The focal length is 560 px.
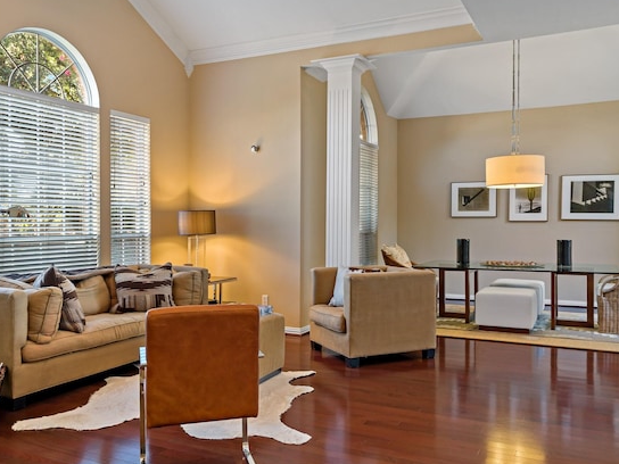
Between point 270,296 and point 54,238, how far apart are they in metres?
2.26

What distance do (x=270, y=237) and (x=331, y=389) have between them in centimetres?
237

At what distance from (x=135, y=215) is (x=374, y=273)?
8.61ft

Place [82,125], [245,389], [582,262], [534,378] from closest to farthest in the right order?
[245,389] → [534,378] → [82,125] → [582,262]

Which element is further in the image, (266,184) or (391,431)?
(266,184)

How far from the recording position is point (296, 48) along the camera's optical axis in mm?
5980

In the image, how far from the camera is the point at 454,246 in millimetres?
8480

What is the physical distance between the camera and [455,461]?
2.90m

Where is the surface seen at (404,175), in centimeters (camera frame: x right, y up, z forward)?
(149, 88, 881)

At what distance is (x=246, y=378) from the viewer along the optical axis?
2.65 metres

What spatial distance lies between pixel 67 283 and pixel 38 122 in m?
1.57

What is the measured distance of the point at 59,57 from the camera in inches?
201

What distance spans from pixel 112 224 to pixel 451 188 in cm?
505

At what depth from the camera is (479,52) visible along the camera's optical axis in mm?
7422

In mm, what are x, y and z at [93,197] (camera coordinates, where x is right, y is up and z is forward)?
(-2062, 332, 5402)

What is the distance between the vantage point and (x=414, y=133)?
8707 millimetres

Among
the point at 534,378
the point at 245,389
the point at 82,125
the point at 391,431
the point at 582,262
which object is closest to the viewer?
the point at 245,389

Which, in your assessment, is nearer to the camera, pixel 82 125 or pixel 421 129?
pixel 82 125

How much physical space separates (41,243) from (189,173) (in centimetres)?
207

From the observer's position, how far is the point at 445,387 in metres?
4.18

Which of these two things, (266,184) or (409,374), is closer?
(409,374)

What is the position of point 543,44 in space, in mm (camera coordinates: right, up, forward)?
(2958, 2368, 7071)

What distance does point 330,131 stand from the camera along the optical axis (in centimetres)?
590
